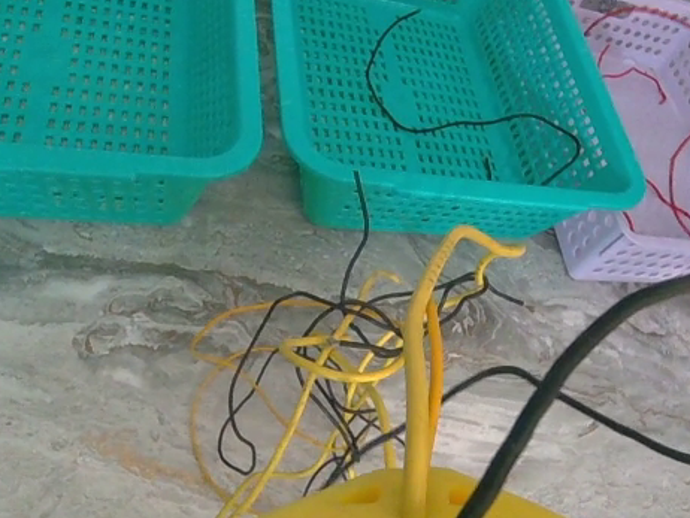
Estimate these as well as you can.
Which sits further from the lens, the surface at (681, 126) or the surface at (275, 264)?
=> the surface at (681, 126)
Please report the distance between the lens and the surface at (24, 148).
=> about 0.288 m
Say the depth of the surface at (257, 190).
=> about 0.443 m
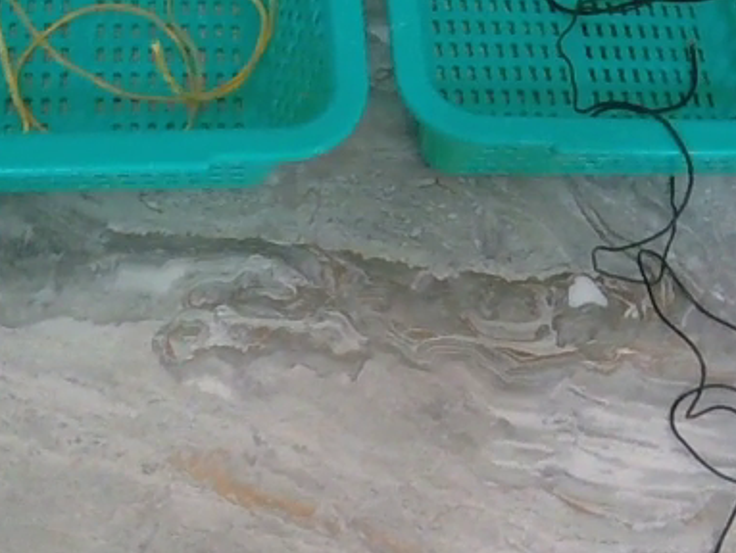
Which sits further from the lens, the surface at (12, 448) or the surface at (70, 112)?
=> the surface at (70, 112)
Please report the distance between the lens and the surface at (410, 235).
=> about 0.403 m
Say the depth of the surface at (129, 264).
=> about 0.376 m
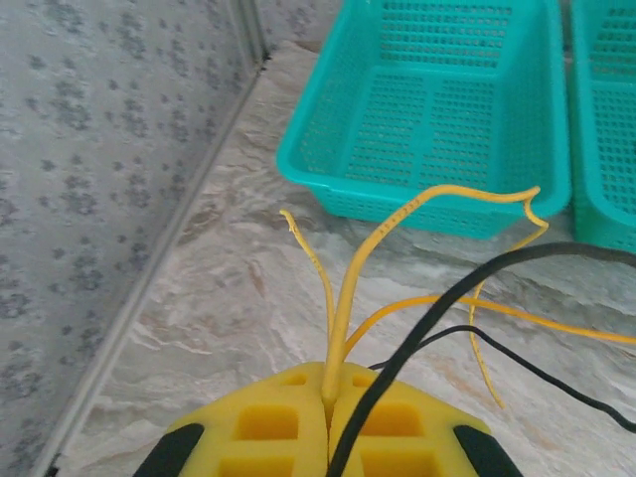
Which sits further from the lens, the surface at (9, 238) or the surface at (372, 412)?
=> the surface at (9, 238)
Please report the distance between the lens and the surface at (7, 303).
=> about 0.341 m
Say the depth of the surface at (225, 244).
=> about 0.459 m
